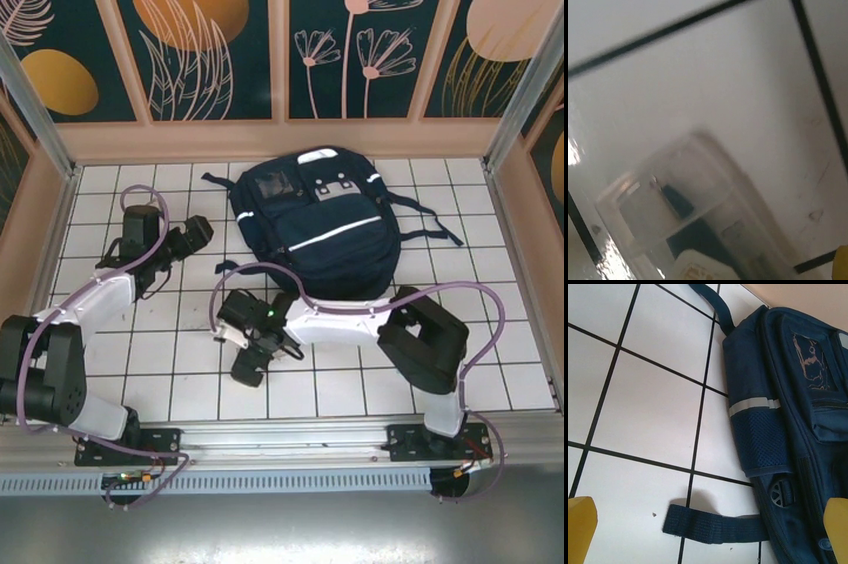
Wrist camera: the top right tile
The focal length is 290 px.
Operator: In the gripper's camera frame: up or down to point at the tube located at [719, 272]?
Robot: down
Operator: Lateral shift needed to align the end effector with the tube located at [719, 272]?
Robot: 1.1 centimeters right
Operator: Determine the lateral and vertical displacement of the end effector required to align it with the white tiles located at [689, 86] in the end effector's frame.
Robot: 0.1 centimeters right, then 4.9 centimeters up
